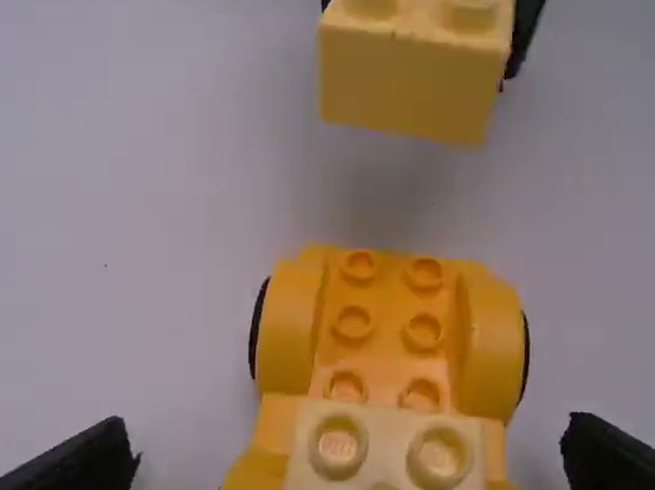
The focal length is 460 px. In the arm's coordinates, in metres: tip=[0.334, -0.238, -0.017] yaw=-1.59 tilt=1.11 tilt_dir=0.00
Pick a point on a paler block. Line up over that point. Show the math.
Paler block: pixel (384, 487)
Where the gripper would land: (349, 440)
Offset right in the image ~ 0.006 m
Offset up in the image ~ -0.013 m
Image right, in the arm's axes = (cos(yaw), sin(yaw)) = (cos(-1.59), sin(-1.59)) = (-0.019, -1.000)
Image up, in the arm's axes = (-sin(yaw), cos(yaw)) = (1.000, -0.019)
Move = offset right * image right + offset up * image up = 0.006 * (-0.019, -1.000) + (-0.013) * (1.000, -0.019) = (-0.013, -0.006) m
New position = tip + move = (0.334, -0.238) + (-0.013, -0.006) = (0.321, -0.244) m
Length of the move = sqrt((-0.013)**2 + (-0.006)**2) = 0.014 m
Lined up before moving (within 0.02 m)? 0.014 < 0.02, so yes
